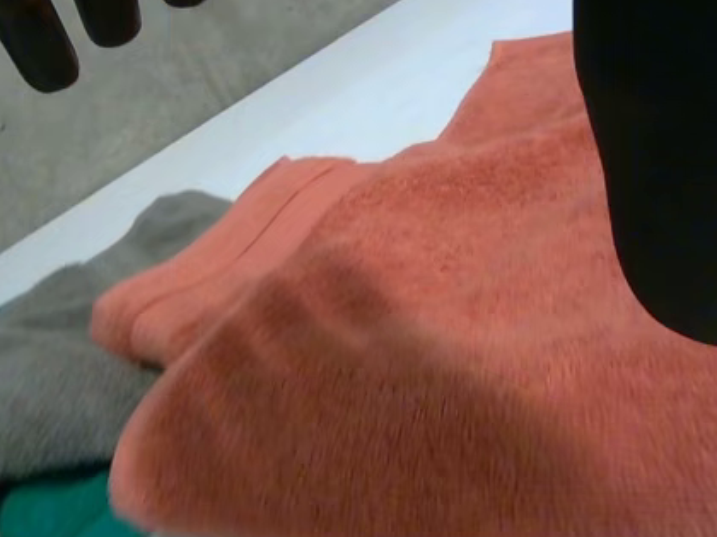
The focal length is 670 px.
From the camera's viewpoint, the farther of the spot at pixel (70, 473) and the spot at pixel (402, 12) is the spot at pixel (402, 12).
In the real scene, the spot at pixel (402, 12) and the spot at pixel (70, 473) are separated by 611 millimeters, point to point.
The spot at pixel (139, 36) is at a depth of 642 millimeters.
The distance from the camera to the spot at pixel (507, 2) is 592 millimeters.
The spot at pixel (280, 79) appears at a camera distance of 703 millimeters.
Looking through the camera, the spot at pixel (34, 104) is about 614 millimeters away.
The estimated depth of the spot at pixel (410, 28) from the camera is 653 millimeters.
